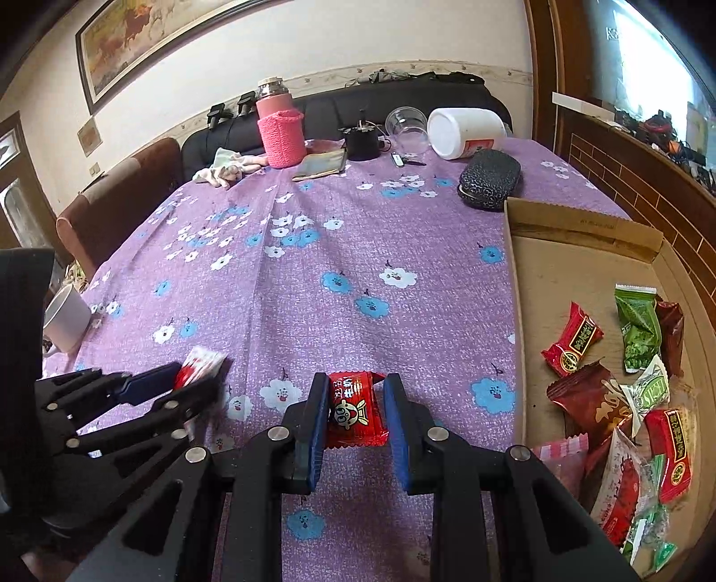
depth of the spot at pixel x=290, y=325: 19.4 centimeters
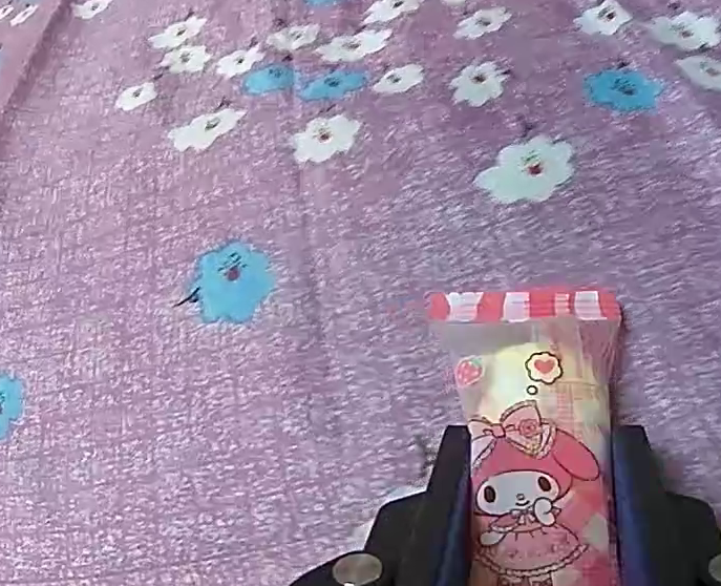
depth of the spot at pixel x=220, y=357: 16.1 centimeters
